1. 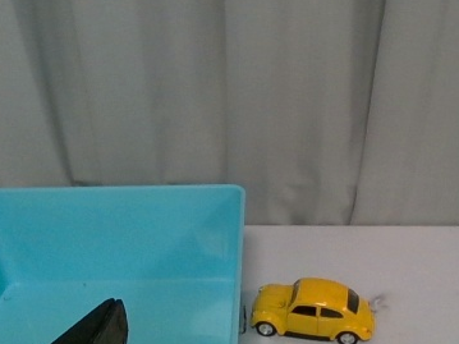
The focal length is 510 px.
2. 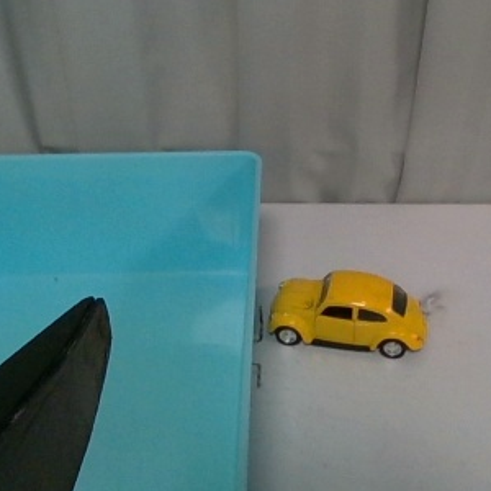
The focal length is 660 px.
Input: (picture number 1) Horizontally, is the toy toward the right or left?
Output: right
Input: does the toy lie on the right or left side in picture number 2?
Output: right
